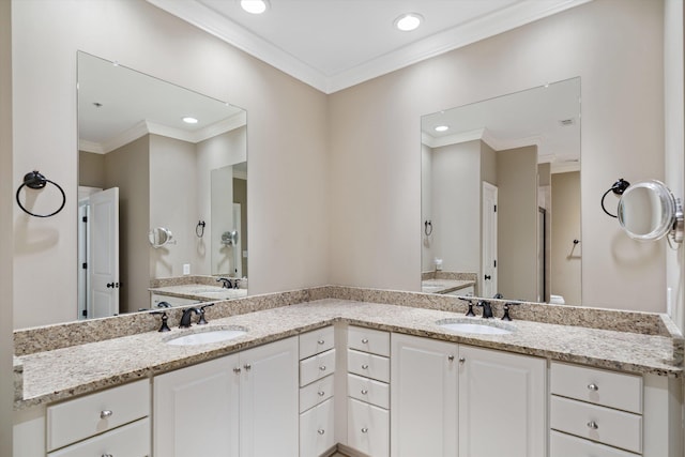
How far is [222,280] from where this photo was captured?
7.54ft

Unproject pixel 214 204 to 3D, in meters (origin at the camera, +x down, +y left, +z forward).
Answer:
(-0.15, 0.83, 2.30)

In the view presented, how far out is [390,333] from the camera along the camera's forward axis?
2.07 meters

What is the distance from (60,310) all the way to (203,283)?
2.41ft

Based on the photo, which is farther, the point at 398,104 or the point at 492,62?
the point at 398,104

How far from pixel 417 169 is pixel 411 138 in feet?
0.79

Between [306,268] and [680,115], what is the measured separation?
7.64 ft

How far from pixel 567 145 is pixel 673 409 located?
53.3 inches

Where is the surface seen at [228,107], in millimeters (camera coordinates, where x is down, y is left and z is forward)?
(-803, 757, 2357)

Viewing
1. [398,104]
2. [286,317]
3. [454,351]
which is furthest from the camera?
[398,104]

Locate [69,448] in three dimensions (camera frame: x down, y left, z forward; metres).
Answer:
(0.74, 0.91, 1.19)

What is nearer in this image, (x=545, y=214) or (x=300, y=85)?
(x=545, y=214)

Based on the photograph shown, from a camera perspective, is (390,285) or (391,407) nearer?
(391,407)

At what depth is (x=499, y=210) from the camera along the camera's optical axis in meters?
2.29

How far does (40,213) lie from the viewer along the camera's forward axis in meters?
1.55

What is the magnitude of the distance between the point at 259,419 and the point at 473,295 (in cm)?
148

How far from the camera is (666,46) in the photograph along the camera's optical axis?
169cm

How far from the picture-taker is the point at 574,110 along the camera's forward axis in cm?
200

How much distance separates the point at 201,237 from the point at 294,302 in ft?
2.91

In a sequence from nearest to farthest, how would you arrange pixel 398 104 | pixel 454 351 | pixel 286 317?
pixel 454 351, pixel 286 317, pixel 398 104

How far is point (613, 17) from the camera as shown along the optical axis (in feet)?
6.19

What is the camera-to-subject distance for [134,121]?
1933 millimetres

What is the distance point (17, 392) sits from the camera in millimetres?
1065
